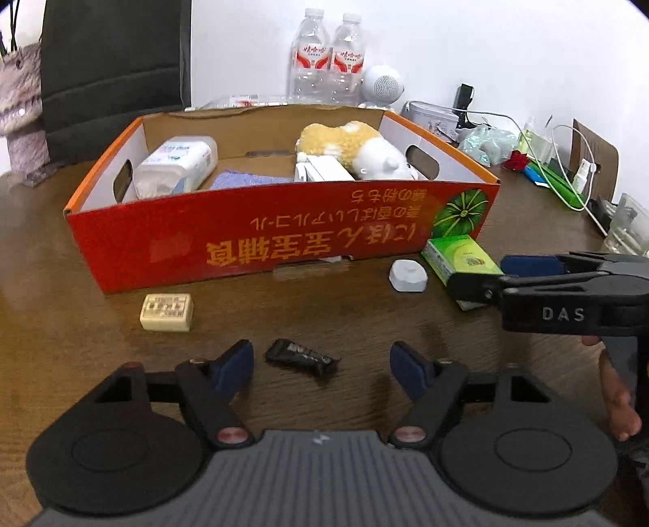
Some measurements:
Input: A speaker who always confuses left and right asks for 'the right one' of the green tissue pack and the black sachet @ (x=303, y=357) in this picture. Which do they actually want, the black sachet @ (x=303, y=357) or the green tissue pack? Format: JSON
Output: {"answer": "the black sachet"}
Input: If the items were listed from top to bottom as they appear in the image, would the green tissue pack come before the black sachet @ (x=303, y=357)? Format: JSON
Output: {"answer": "yes"}
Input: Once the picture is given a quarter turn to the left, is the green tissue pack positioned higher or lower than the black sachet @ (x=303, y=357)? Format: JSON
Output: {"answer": "higher"}
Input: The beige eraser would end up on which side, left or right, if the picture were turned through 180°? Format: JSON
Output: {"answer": "right"}
